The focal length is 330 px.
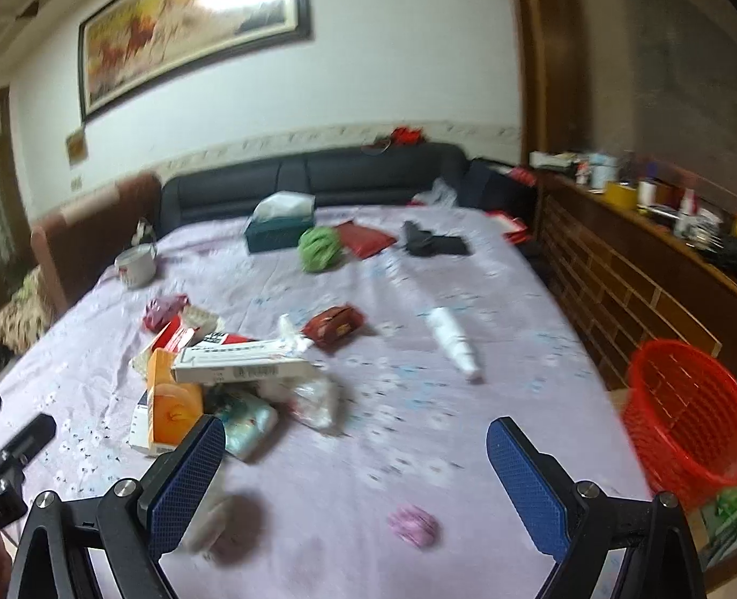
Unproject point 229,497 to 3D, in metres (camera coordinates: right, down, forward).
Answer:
(-0.106, 0.150, 0.203)

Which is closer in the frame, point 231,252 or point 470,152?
point 231,252

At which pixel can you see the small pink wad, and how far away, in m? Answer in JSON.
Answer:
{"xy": [414, 526], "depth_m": 0.171}

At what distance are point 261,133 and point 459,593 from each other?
2.061 metres

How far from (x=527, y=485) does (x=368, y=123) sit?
1.878 meters

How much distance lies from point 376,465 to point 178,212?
6.330 feet

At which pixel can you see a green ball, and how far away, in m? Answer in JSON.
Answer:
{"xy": [320, 247], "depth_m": 0.519}

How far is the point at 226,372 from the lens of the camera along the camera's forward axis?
0.234m

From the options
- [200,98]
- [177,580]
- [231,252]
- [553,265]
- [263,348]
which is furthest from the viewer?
[200,98]

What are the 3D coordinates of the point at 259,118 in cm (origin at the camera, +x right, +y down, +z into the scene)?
(-62.2, -107.4, 165.2)

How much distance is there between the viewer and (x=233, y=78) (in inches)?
59.85

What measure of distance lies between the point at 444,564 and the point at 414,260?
0.462 m

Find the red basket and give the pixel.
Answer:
(690,427)

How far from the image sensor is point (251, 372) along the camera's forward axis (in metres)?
0.244

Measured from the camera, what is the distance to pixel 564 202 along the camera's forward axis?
0.951 m

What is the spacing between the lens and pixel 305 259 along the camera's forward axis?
0.522m

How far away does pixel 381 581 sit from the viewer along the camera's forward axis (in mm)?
149

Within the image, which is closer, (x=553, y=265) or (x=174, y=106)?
(x=553, y=265)

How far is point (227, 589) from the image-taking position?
0.135 metres

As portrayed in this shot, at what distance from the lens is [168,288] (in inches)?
20.64

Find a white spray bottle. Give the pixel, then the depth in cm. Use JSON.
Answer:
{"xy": [454, 338], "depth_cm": 32.7}
